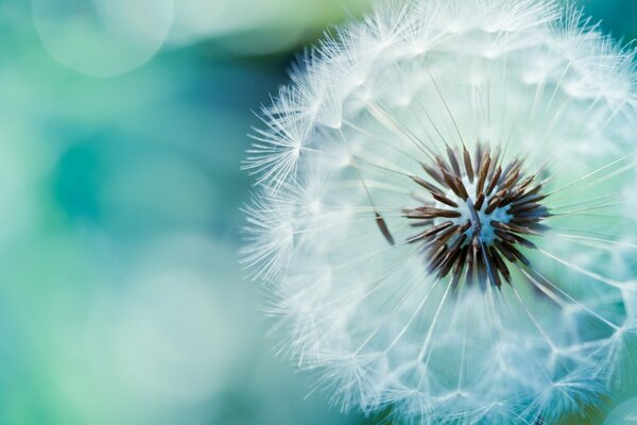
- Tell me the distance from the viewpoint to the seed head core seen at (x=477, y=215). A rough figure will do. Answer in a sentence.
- The camera depth at the seed head core seen at (x=477, y=215) is 99 mm.
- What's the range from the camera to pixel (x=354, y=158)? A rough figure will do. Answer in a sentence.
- From the viewpoint of this photo, pixel (x=354, y=158) is 109 mm away.
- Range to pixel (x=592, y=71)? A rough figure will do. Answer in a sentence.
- Seen from the camera, pixel (x=592, y=71) lies at a depth of 97 mm.
